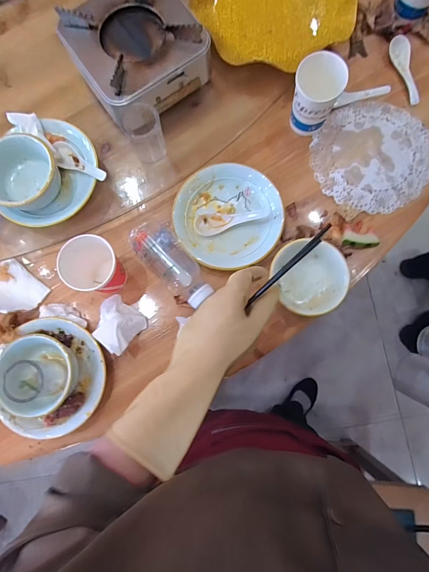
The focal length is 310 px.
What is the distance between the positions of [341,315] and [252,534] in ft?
3.653

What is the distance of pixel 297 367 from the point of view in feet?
3.864

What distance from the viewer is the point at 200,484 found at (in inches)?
9.59

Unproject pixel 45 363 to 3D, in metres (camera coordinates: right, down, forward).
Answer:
(-0.249, 0.114, 0.455)

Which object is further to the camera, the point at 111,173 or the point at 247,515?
the point at 111,173

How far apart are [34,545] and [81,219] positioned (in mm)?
422

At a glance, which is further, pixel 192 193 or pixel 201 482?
pixel 192 193

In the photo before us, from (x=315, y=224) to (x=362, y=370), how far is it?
0.870 meters

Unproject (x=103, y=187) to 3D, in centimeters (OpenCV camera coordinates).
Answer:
(-18.5, -16.4, 52.7)

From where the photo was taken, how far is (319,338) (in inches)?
46.86

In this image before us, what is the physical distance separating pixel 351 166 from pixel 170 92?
1.012ft

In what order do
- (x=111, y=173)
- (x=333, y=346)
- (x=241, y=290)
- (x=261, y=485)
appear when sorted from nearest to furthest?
(x=261, y=485) → (x=241, y=290) → (x=111, y=173) → (x=333, y=346)

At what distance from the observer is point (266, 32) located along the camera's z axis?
0.550 meters

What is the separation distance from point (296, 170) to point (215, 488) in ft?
1.558

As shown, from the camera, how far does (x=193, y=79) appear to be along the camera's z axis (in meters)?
0.496

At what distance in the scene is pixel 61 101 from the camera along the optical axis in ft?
1.846

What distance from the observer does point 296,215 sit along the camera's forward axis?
51.7 centimetres

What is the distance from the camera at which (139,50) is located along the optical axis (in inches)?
18.94

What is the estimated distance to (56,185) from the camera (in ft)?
1.616

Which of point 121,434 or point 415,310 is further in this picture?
point 415,310

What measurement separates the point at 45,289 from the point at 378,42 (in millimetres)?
720

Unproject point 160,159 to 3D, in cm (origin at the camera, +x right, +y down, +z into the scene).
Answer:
(-8.6, -20.1, 50.9)

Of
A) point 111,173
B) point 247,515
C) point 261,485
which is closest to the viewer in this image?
point 247,515
